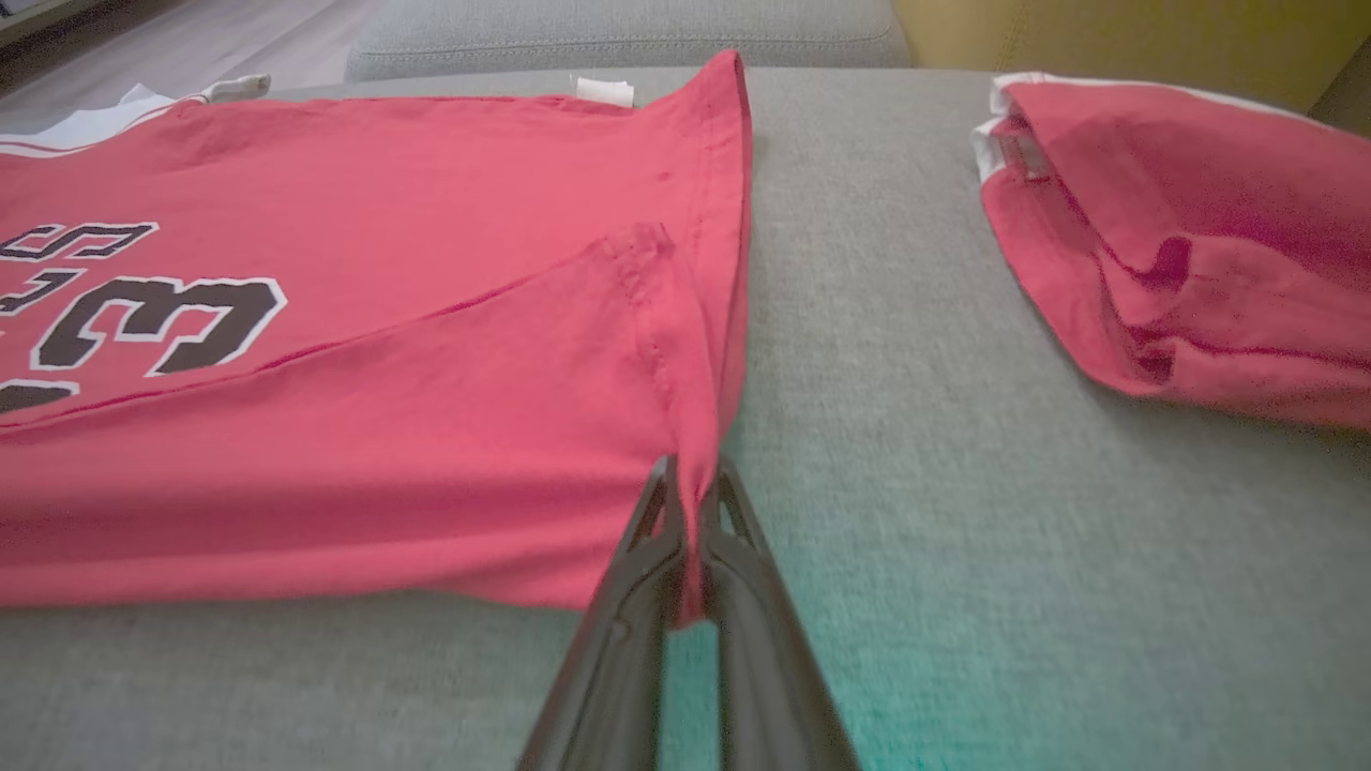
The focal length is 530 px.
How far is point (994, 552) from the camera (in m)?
0.118
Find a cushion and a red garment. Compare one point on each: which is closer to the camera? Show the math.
Cushion: pixel (425, 35), depth ≈ 46.4 cm
Red garment: pixel (450, 346), depth ≈ 13.6 cm
Comparison: 13.6 < 46.4
Closer to the camera: red garment
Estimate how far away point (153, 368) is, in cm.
14.2
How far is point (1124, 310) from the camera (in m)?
0.145
